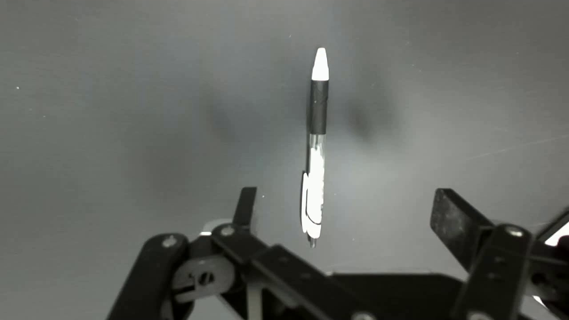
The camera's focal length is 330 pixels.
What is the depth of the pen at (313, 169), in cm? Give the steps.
Physical size ≈ 14.2 cm
Edges: (310, 246), (318, 48)
Apparent size = sqrt((318 - 310)^2 + (246 - 48)^2) = 198 px
Distance = focal length * physical size / apparent size = 330 * 14.2 / 198 = 23.7 cm
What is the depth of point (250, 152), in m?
0.23
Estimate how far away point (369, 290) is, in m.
0.09
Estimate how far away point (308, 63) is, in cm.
21.1
